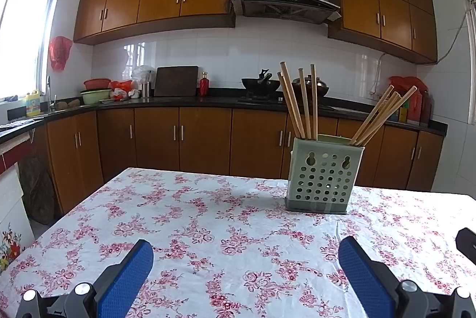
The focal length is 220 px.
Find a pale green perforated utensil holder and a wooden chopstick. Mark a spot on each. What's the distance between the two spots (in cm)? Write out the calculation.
Pale green perforated utensil holder: pixel (324, 166), depth ~ 38.4 cm
Wooden chopstick: pixel (308, 132), depth ~ 35.7 cm
Gap across the image ~ 6.7 cm
Depth gap = 38.4 - 35.7 = 2.7 cm
Straight-line distance = sqrt(gap across the image**2 + depth gap**2) = sqrt(6.7**2 + 2.7**2) = 7.2 cm
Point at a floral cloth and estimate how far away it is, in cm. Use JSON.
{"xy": [245, 311], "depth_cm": 20.8}
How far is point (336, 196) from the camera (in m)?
0.406
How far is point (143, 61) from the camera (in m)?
1.863
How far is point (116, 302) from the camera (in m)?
0.068
